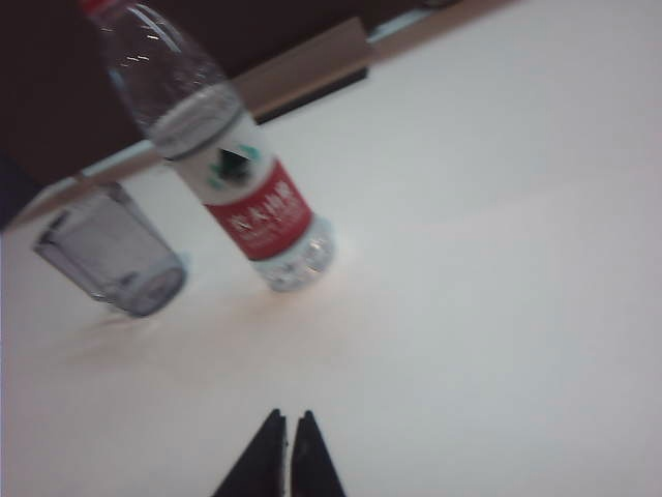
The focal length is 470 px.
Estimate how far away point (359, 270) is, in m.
0.34
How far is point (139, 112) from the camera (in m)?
0.28
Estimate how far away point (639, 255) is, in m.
0.24
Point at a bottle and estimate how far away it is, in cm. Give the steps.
Pixel: (180, 98)
Opposite edges: (167, 160), (243, 107)
Size in pixels = sqrt((243 - 167)**2 + (160 - 107)**2) = 93 px
Physical size ~ 5.8 cm
Distance from the camera = focal length * physical size / size in pixels = 470 * 5.8 / 93 = 29.3 cm
